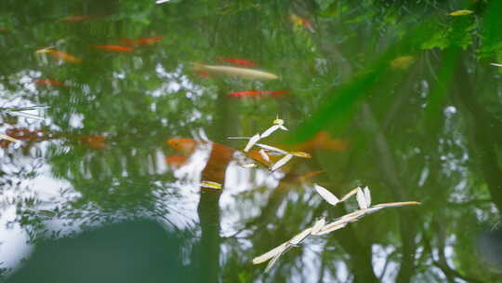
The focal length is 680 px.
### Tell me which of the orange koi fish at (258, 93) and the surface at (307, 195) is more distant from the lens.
The orange koi fish at (258, 93)

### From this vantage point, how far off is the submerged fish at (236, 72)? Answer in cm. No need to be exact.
207 cm

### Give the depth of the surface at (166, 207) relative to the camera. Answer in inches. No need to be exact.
60 in

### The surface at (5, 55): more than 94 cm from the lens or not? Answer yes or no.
Yes

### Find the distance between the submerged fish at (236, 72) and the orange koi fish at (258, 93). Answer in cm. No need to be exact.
15 cm

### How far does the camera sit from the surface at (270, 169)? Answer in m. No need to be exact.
1.65 m

